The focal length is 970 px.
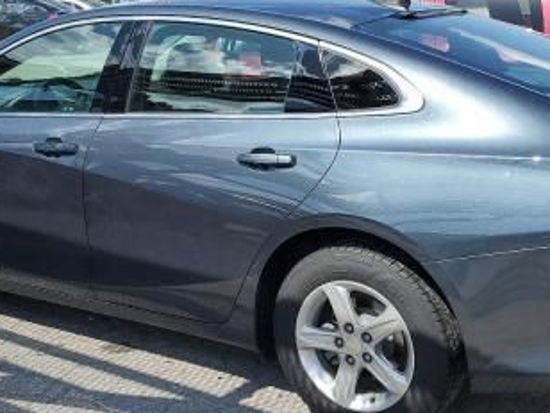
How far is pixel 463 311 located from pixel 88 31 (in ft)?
7.01

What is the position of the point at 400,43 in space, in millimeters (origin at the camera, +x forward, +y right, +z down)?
(3580, 464, -599)

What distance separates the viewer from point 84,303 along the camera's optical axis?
14.0ft

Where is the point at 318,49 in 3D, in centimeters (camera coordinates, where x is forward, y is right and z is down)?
(365, 16, -59)

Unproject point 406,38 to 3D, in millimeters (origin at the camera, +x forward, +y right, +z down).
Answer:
(3659, 494, -632)

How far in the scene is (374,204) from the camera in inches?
130

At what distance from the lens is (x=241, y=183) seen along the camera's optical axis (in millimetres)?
3623

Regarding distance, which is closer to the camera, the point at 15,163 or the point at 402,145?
the point at 402,145

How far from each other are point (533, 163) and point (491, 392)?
2.57 feet

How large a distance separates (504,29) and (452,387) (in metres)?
1.67

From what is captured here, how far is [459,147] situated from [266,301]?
1002 millimetres

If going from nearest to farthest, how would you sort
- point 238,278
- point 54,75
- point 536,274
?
point 536,274 → point 238,278 → point 54,75

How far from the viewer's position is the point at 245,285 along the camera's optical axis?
370 cm

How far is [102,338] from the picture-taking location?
179 inches

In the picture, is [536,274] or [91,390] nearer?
[536,274]

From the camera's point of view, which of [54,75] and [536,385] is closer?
[536,385]

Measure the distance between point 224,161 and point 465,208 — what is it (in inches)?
38.5

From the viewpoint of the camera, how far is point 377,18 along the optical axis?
386 centimetres

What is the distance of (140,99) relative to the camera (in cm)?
403

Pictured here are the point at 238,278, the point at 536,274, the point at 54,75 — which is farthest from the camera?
the point at 54,75

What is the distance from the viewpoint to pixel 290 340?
3629 mm

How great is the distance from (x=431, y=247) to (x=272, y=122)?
805 millimetres

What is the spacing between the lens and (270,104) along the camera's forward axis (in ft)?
12.1
